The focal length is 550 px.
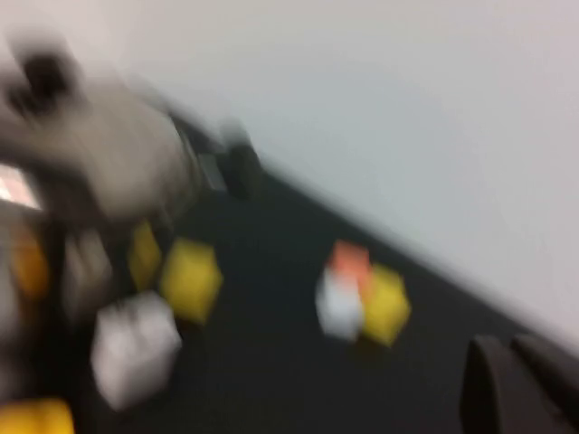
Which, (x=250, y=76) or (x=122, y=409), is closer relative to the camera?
(x=122, y=409)

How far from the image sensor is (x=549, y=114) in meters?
0.52

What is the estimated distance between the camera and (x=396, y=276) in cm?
57.7

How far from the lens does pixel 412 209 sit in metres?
0.63

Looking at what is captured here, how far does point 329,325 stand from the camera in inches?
19.25

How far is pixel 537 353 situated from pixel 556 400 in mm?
15

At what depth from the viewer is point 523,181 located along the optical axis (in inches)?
21.83

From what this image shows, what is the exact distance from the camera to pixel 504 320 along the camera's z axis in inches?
22.60

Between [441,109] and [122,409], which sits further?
[441,109]

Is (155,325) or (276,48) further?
(276,48)

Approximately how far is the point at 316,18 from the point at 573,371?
0.57 metres

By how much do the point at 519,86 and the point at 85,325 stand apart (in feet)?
1.43

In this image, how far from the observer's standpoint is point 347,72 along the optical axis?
61.1 centimetres

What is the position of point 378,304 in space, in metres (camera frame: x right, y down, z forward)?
(0.082, 0.068, 0.494)

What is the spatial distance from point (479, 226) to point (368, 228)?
120 millimetres

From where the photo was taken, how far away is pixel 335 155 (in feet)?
2.16

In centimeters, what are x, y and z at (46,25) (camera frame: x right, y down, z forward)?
(-34.9, -29.5, 80.2)
